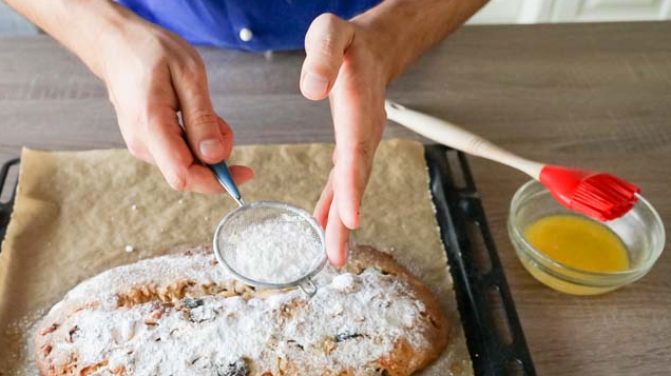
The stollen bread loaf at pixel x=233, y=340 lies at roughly 528 mm from the camera.
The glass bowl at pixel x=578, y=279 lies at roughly 562 mm from the camera.
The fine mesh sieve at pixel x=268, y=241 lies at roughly 544 mm from the camera.
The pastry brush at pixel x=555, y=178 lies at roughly 573 mm from the camera.
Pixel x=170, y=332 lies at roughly 535 mm from the camera.
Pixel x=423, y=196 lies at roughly 646 mm from the camera.
